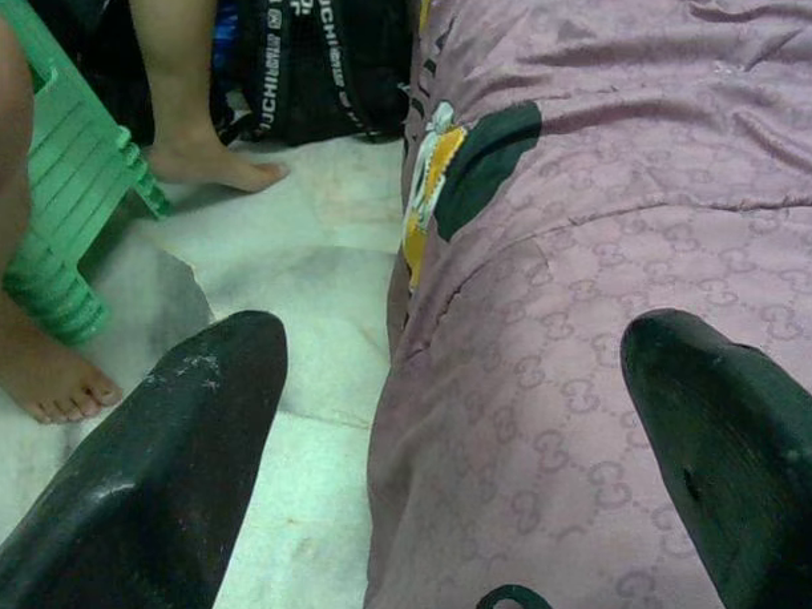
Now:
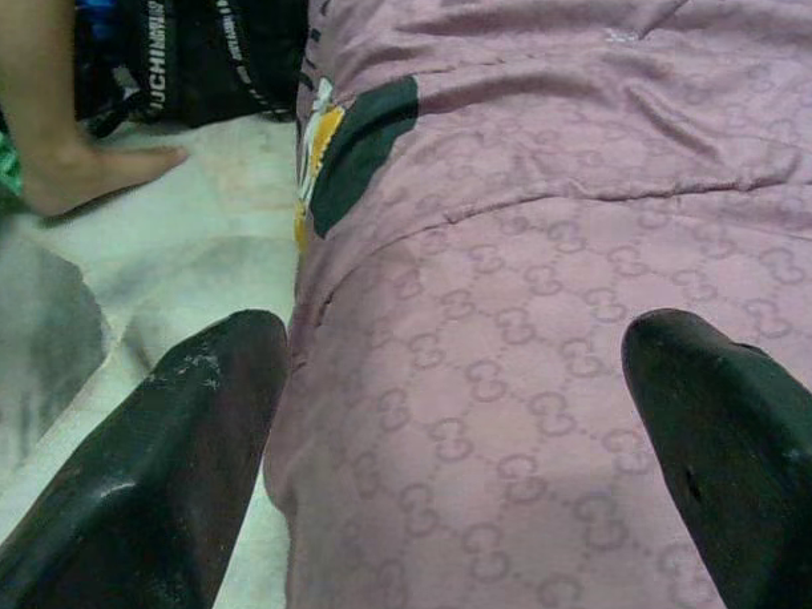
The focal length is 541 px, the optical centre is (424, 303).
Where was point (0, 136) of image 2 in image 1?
[136, 150]
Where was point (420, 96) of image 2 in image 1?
[544, 118]
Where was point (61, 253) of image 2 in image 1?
[176, 254]
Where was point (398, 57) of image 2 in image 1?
[518, 85]
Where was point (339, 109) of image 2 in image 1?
[461, 129]
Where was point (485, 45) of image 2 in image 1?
[599, 75]
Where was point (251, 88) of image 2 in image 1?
[350, 111]
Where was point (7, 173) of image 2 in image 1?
[140, 182]
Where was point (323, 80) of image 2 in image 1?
[444, 104]
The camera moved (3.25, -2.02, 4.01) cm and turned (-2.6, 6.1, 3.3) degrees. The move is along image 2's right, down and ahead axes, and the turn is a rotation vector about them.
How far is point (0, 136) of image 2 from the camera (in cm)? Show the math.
Match in image 1: (136, 150)
Lens distortion: small
Without the rotation = (136, 150) rotated by (2.6, -6.1, -3.3) degrees = (42, 132)
Disparity in x = 42 − 0 = 42 px
Pixels from centre = 42 − 424 = -382 px
Depth = (focal length × move right − pixels from centre × move ahead) ÷ disparity = (541 × 3.25 − (-382) × 4.01) ÷ 42 = (1758.25 − (-1531.82)) ÷ 42 = 3290.07 ÷ 42 = 78.3 cm
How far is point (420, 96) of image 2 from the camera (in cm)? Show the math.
Match in image 1: (544, 118)
Lens distortion: small
Without the rotation = (544, 118) rotated by (2.6, -6.1, -3.3) degrees = (475, 89)
Disparity in x = 475 − 420 = 55 px
Pixels from centre = 475 − 424 = 51 px
Depth = (focal length × move right − pixels from centre × move ahead) ÷ disparity = (541 × 3.25 − 51 × 4.01) ÷ 55 = (1758.25 − 204.51) ÷ 55 = 1553.74 ÷ 55 = 28.2 cm
